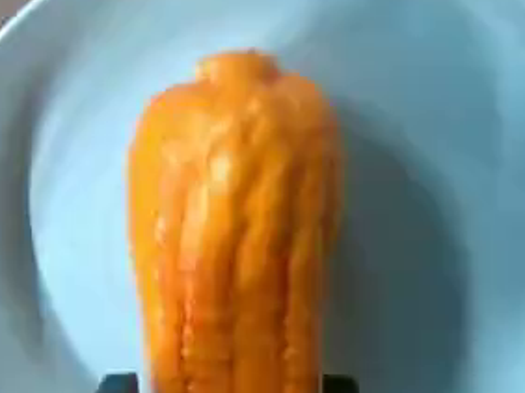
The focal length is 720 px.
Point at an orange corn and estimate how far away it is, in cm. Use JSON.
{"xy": [235, 155], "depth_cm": 13.1}
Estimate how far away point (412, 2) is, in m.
0.153
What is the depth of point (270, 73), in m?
0.141
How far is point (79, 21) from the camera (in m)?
0.168
